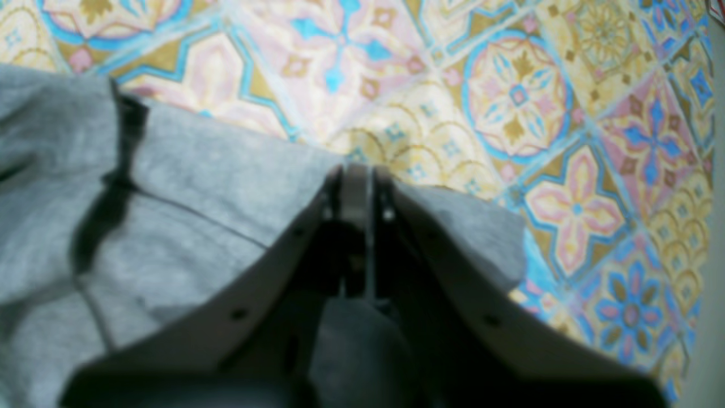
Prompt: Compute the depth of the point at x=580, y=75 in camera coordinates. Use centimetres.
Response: Roughly 22.4 centimetres.

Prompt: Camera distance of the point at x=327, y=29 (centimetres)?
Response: That's 18.1 centimetres.

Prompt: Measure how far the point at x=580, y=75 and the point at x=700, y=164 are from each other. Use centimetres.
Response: I'd say 14.0 centimetres.

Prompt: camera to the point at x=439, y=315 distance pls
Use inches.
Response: I'd say 2.7 inches.

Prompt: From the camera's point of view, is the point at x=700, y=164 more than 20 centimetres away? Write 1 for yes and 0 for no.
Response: 1

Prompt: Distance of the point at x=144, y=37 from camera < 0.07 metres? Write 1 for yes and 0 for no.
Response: 0

